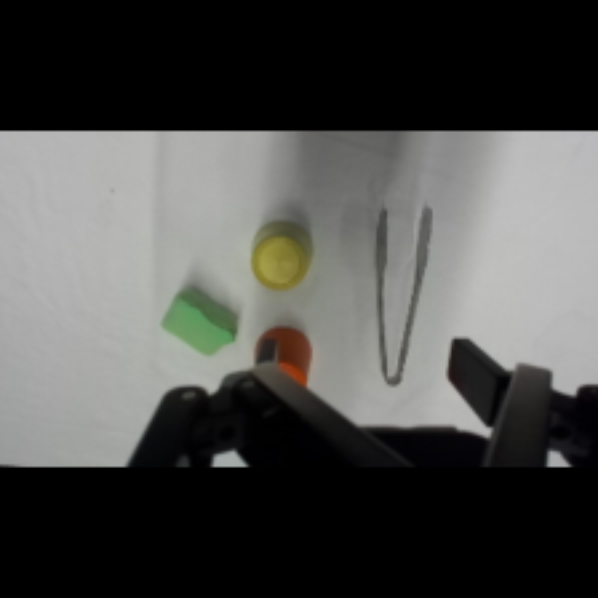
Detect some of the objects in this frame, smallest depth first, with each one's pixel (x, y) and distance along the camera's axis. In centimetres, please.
yellow cup: [281, 260], 33.3 cm
green sponge: [198, 321], 36.5 cm
orange cup: [294, 356], 39.1 cm
metal tongs: [425, 220], 40.3 cm

